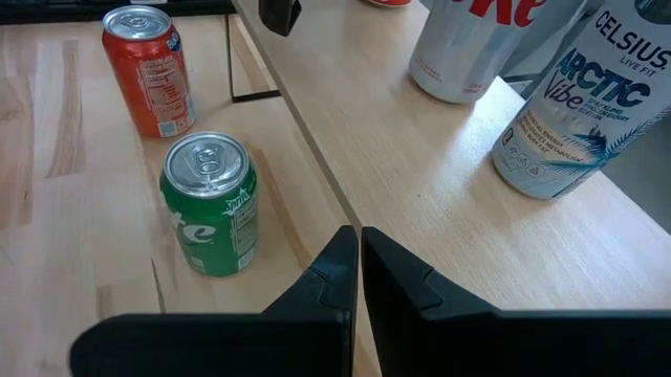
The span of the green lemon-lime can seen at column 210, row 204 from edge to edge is 58mm.
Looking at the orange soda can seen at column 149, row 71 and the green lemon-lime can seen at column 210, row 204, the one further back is the orange soda can.
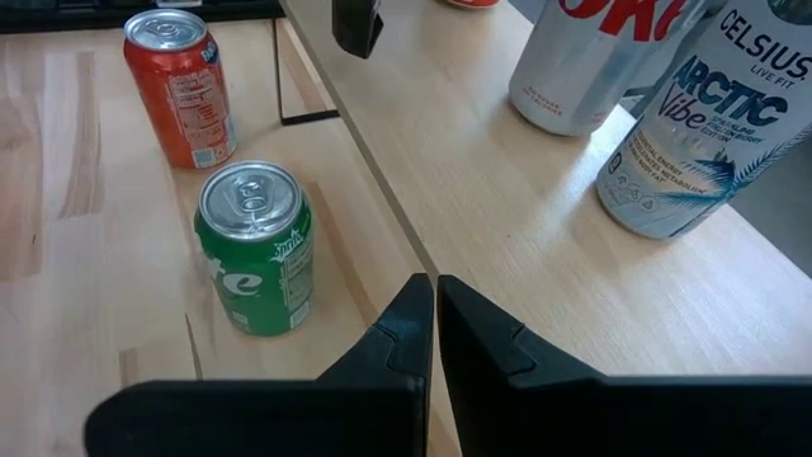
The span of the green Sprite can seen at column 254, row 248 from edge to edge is 57mm.
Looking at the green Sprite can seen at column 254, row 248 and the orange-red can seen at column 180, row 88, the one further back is the orange-red can.
